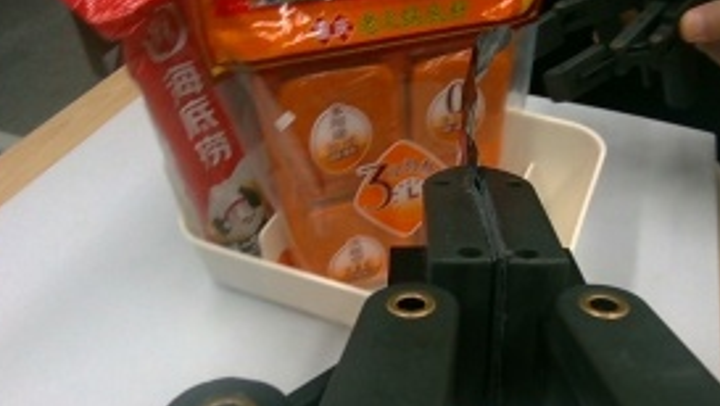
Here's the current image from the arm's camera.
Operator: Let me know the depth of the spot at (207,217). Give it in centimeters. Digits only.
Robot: 33.6
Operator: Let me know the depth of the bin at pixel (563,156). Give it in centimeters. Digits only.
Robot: 35.4
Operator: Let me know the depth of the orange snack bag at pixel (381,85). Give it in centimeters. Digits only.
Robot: 29.9
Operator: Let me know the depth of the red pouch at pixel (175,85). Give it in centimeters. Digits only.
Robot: 29.8
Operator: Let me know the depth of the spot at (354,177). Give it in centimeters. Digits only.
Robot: 31.9
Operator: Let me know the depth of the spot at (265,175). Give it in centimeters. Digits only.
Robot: 35.0
